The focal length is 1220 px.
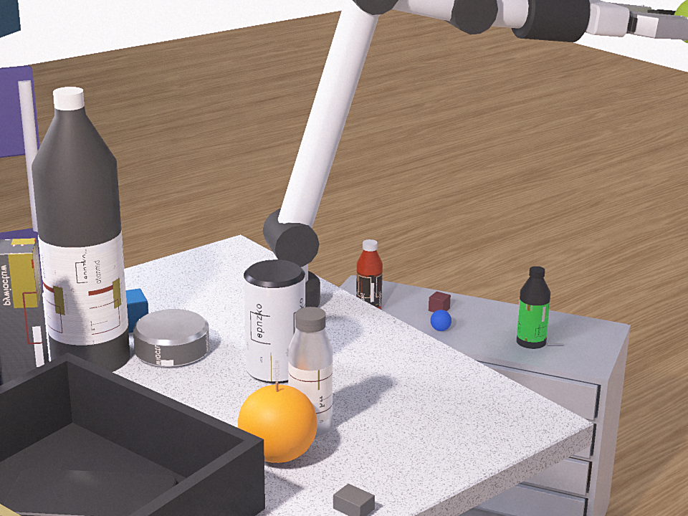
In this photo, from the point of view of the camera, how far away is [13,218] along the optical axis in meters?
4.12

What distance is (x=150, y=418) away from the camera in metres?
1.16

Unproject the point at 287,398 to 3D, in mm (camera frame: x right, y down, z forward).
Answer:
(-54, 134, 1160)

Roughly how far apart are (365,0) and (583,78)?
4616 mm

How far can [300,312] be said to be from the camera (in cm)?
119.7

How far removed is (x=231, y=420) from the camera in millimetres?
1254

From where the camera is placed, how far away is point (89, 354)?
1.32m

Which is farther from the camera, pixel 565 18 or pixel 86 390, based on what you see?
pixel 565 18

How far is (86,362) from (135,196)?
3168mm

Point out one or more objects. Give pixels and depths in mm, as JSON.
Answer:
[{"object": "can", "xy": [271, 317], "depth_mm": 1286}, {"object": "bottle", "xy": [312, 364], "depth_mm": 1194}]

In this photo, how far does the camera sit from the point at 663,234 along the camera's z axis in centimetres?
405.2

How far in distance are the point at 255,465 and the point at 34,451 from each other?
0.817 feet

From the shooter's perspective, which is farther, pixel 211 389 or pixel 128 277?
pixel 128 277

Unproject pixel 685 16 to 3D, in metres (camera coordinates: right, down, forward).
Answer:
(0.421, -0.297, 1.498)

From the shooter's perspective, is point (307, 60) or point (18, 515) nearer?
point (18, 515)

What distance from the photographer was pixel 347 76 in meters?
1.38

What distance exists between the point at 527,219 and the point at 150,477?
3.15 metres

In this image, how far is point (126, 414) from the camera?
1180mm
